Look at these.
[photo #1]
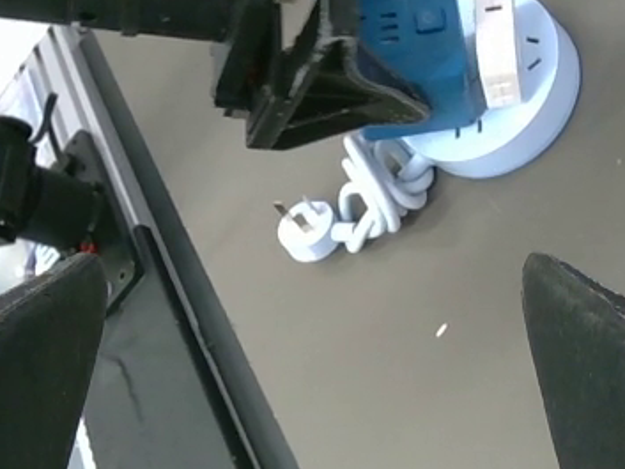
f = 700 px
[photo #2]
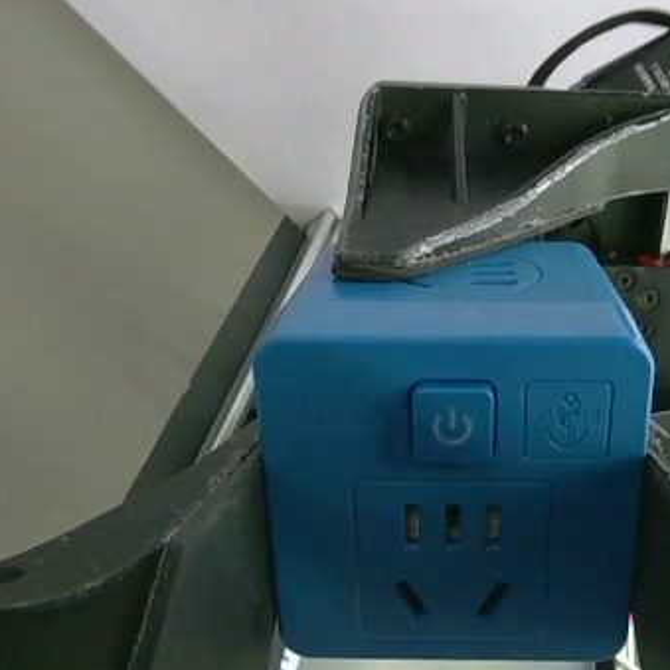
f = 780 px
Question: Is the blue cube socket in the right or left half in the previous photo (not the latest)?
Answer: right

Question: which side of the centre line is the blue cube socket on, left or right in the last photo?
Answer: right

